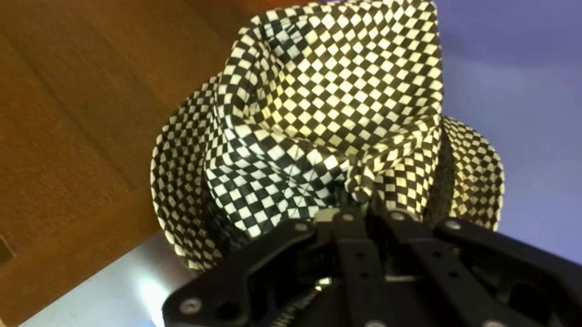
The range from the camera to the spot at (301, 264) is one hundred twenty-one millimetres.
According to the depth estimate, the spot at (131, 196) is two hundred seventeen millimetres from the camera.
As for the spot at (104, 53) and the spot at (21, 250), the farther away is the spot at (104, 53).
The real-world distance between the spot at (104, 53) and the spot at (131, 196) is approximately one hundred thirty millimetres.
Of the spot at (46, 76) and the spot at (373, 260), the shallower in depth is the spot at (373, 260).
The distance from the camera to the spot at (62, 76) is two hundred forty-four millimetres.
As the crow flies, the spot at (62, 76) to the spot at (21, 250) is one hundred twenty-nine millimetres.
